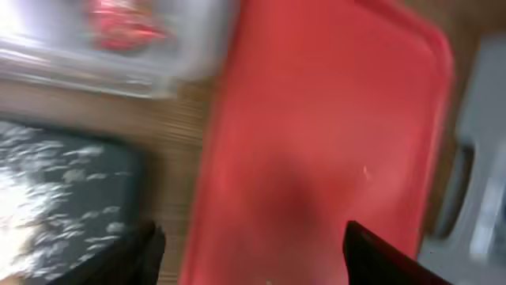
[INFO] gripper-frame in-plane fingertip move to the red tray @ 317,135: right: 0.070 m, down: 0.043 m
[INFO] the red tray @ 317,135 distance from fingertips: 0.200 m
